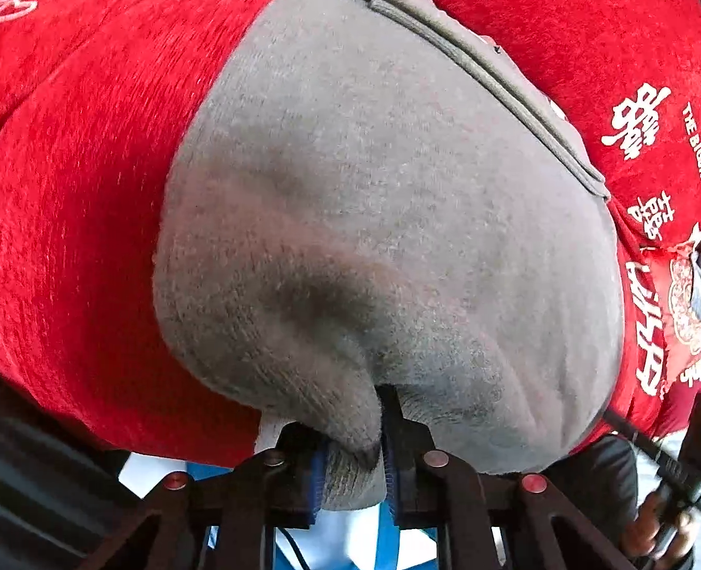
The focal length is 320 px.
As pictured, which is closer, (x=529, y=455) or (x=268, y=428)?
(x=268, y=428)

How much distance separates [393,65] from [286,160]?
107 mm

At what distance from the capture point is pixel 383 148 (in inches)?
5.42

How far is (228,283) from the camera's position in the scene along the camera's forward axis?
8.8cm

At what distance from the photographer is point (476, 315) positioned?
0.15 metres

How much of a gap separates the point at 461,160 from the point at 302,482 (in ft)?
0.56

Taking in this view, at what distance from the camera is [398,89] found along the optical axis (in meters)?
0.15

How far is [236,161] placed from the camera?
106 mm

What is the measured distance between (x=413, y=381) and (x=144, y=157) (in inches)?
5.02

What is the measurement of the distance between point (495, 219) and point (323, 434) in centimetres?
14.8

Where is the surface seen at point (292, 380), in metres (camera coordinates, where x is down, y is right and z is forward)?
(0.028, -0.017, 0.089)

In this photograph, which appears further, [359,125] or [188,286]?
[359,125]

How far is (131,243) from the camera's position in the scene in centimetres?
8.7

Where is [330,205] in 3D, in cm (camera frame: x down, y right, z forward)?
(-3.1, -0.8, 12.0)

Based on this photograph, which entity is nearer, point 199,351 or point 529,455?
point 199,351

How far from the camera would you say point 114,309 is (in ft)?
0.27

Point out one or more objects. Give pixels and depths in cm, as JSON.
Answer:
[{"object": "small grey knitted garment", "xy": [379, 210], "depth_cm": 13.1}]

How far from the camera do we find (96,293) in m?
0.08
